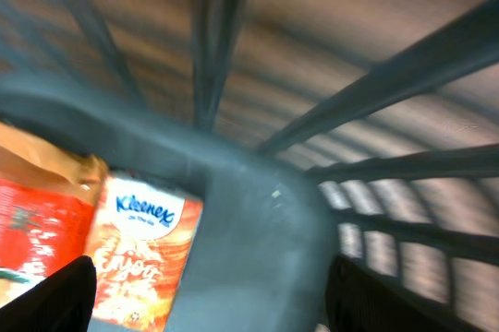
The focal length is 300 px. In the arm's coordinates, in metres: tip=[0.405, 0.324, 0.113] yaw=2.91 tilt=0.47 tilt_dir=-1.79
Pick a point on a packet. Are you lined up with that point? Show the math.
Packet: at (146, 219)
Where the gripper would land: (205, 223)
Error right in the picture ≈ -0.032 m
Error up in the picture ≈ 0.006 m
Picture right, in the arm's axes = (cos(yaw), sin(yaw)) = (cos(2.91), sin(2.91)) = (-0.973, 0.230)
Picture up, in the arm's axes = (-sin(yaw), cos(yaw)) = (-0.230, -0.973)
Move = error right × picture right + error up × picture up = -0.032 × (-0.973, 0.230) + 0.006 × (-0.230, -0.973) = (0.030, -0.013) m
Goal = tip + move = (0.405, 0.324) + (0.030, -0.013) = (0.435, 0.311) m
Length of the move = √(0.030² + (-0.013)²) = 0.033 m
Lined up (within 0.02 m)? 0.033 ≥ 0.02, so no
